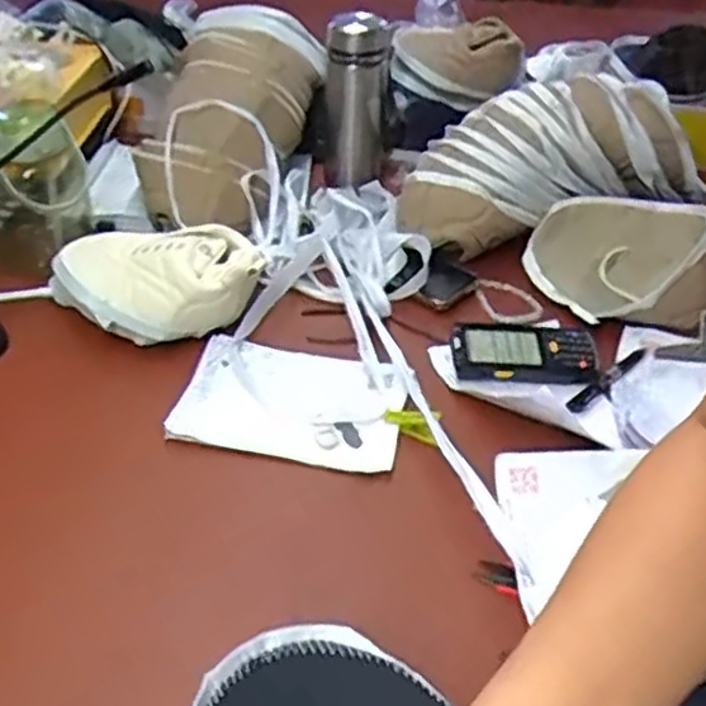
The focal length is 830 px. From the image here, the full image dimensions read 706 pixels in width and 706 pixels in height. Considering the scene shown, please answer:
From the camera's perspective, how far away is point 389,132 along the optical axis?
109.5cm

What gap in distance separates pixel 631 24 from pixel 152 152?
1.840 metres

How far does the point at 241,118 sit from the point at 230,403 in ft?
1.201

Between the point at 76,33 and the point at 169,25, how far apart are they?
13.3 centimetres

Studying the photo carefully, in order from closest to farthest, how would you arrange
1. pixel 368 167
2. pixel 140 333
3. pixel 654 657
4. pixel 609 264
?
1. pixel 654 657
2. pixel 140 333
3. pixel 609 264
4. pixel 368 167

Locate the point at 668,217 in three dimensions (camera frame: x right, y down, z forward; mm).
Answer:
(350, -151, 924)

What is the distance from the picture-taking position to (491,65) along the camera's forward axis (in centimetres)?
104.9

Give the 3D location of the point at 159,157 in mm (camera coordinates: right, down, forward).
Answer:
(-228, -229, 966)

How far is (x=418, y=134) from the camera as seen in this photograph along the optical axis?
1.145 metres

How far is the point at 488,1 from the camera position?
7.328 ft

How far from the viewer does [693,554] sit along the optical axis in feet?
1.307

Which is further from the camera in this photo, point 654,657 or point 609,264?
point 609,264

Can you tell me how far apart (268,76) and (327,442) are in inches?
19.73

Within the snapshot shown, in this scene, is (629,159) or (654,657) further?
(629,159)

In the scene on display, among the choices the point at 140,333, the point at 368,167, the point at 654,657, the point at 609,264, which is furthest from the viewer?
the point at 368,167

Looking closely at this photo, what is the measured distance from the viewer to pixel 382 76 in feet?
3.317

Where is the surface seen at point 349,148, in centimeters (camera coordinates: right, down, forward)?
(-0.5, -26.2, 105.8)

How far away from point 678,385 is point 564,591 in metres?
0.470

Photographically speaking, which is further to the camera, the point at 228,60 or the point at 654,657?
the point at 228,60

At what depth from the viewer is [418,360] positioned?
0.837 m

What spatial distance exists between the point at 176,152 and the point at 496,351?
42.7cm

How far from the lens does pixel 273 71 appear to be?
101.6 cm

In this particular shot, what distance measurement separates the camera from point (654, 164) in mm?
970
